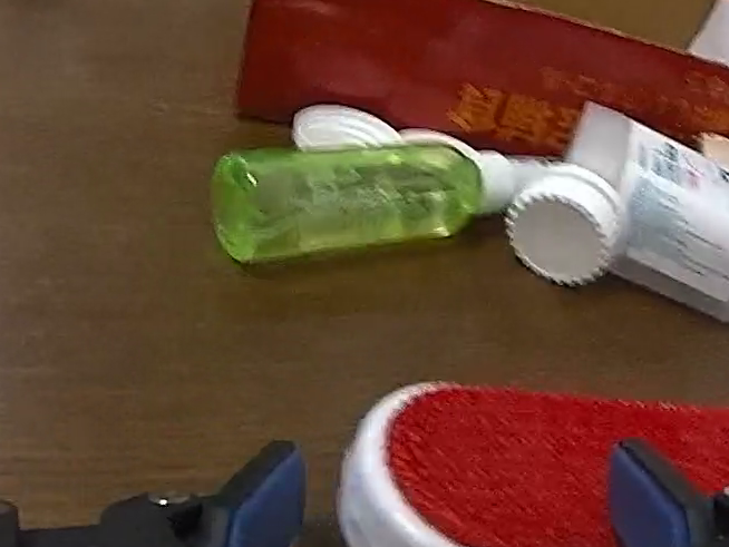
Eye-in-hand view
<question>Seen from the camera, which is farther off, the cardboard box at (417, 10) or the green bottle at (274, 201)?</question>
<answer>cardboard box</answer>
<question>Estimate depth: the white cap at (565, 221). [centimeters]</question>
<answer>27.6</answer>
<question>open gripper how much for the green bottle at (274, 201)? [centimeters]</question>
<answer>3.1</answer>
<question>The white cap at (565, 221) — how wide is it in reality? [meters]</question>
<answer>0.038</answer>
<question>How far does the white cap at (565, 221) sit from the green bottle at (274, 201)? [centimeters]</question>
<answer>9.7</answer>
